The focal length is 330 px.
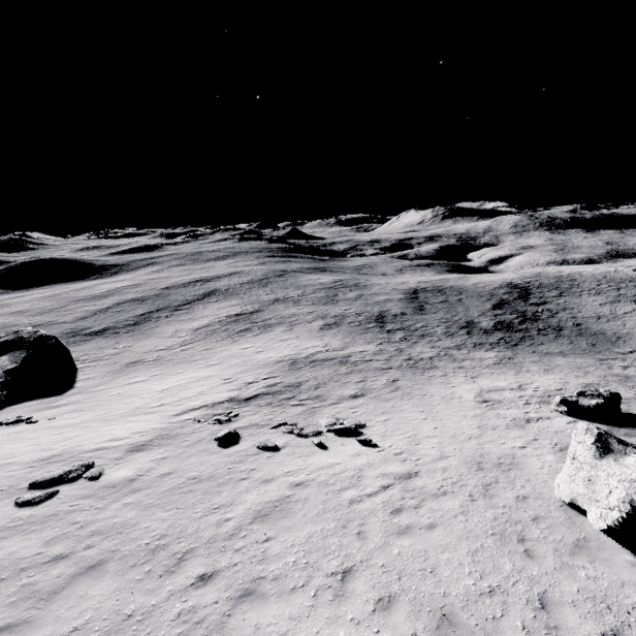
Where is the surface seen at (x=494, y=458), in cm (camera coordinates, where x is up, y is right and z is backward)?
(-553, 691, -1290)

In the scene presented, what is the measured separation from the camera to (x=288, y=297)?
63.1 meters

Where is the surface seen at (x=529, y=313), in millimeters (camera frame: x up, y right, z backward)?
(629, 30245, -46934)

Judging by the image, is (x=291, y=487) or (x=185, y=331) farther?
(x=185, y=331)

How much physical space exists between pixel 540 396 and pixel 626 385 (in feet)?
30.9

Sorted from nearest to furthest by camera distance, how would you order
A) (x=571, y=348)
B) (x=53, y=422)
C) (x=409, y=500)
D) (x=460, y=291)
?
(x=409, y=500)
(x=53, y=422)
(x=571, y=348)
(x=460, y=291)

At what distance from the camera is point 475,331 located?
40.9 m

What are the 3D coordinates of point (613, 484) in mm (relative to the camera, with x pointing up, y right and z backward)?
(-4209, 7465, -8274)

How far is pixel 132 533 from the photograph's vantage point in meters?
9.46

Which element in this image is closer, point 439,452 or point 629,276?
point 439,452

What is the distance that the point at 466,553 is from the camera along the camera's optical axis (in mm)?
8127

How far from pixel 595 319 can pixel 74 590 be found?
55.9 meters

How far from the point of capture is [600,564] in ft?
25.3

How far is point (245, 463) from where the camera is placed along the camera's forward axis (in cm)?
1342

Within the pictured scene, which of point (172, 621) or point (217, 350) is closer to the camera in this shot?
point (172, 621)

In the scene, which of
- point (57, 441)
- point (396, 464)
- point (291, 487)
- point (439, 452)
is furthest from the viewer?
point (57, 441)

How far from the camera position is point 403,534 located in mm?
8876

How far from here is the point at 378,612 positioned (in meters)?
6.74

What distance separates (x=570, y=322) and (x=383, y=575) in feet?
157

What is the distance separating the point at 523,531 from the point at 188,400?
2032cm

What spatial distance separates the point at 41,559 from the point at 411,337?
36.0 metres

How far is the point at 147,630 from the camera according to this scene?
6641 mm

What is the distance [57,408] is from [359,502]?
2552cm
